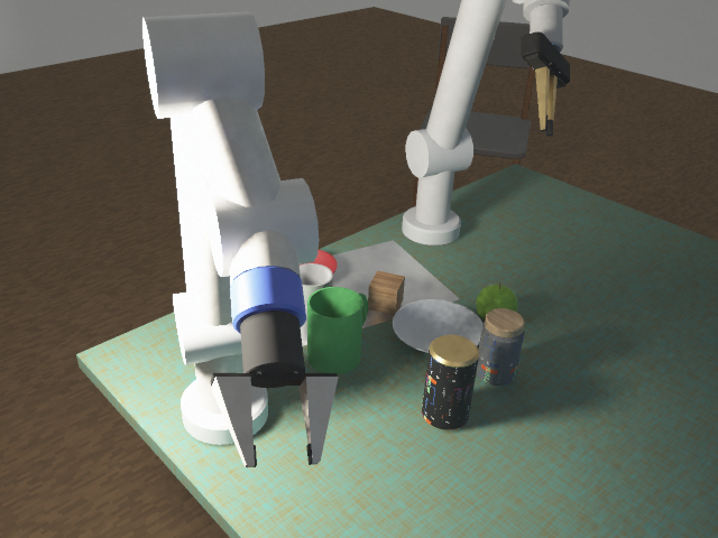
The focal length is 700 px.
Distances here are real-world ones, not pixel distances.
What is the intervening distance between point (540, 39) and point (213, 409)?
2.298 ft

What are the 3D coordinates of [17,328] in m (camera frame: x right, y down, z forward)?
(-1.194, 0.210, 2.398)

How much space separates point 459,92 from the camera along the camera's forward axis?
120.8cm

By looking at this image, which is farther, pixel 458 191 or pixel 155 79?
pixel 458 191

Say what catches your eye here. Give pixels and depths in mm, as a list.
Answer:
- block (386, 293): 1169 mm
- can (449, 381): 912 mm
- jar (500, 346): 1000 mm
- plate (434, 323): 1165 mm

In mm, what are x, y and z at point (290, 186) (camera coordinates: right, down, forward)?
(-70, -83, 701)

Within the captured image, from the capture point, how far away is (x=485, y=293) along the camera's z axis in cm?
115.6

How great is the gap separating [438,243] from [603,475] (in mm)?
595

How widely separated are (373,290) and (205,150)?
56.3cm

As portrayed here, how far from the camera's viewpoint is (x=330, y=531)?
2.681 feet

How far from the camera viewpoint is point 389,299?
1.174m

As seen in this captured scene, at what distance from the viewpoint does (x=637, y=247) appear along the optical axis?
141.6 cm

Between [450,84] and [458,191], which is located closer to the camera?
[450,84]

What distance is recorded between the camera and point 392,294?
1.166 m

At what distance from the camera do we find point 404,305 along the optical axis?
1.212 m

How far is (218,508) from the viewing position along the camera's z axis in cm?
83.8

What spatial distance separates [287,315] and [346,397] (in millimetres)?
400

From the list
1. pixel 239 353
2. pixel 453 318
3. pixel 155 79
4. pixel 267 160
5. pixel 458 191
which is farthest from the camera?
pixel 458 191
